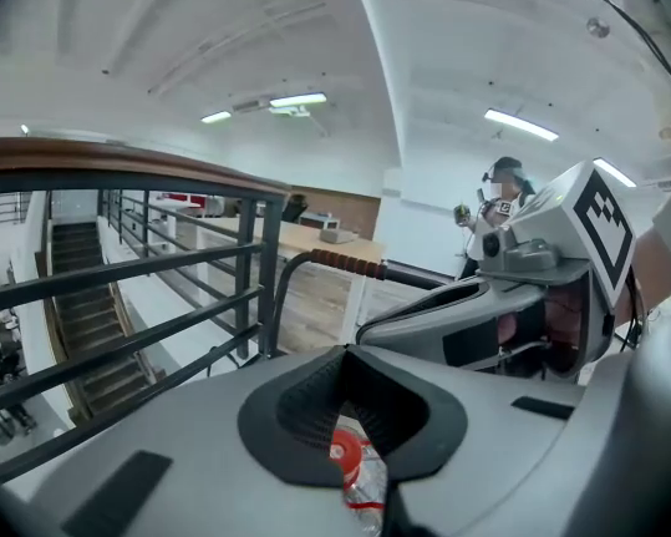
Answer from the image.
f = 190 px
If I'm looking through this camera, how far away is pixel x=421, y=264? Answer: 396.7 cm
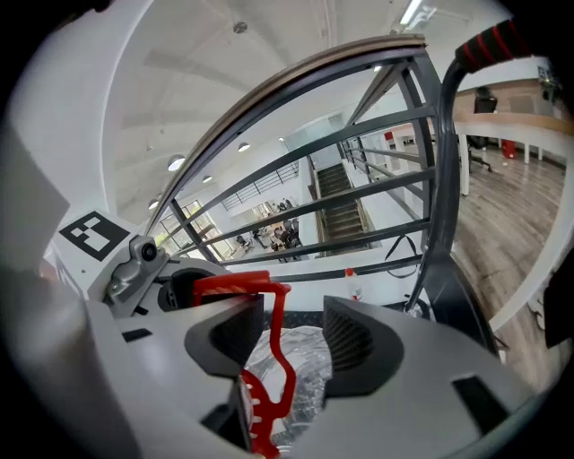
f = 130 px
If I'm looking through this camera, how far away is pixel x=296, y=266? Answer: 103.0 cm
